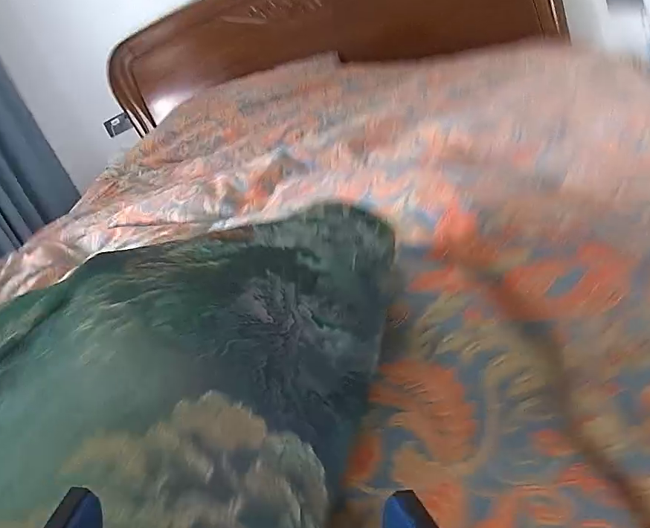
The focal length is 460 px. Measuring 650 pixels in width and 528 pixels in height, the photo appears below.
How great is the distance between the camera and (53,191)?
205.6 cm

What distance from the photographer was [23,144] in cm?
190.7

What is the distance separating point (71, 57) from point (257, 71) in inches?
37.44

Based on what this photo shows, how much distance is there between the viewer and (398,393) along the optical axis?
0.232 meters

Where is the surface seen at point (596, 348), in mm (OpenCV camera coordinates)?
(149, 35, 216)

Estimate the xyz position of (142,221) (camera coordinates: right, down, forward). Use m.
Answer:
(-0.315, -0.083, 0.769)

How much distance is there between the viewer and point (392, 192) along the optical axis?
453mm

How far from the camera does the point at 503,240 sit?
0.317 m

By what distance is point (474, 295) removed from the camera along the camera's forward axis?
0.929 ft

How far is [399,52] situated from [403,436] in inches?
58.98

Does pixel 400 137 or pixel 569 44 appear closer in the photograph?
pixel 400 137

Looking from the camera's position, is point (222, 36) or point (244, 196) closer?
point (244, 196)

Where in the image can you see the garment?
(175, 472)

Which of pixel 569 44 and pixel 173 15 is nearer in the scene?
pixel 569 44

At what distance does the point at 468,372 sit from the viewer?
0.757 feet

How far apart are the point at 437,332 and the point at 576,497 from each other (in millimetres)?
130

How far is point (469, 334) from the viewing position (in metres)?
0.254

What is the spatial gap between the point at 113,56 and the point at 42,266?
4.122ft
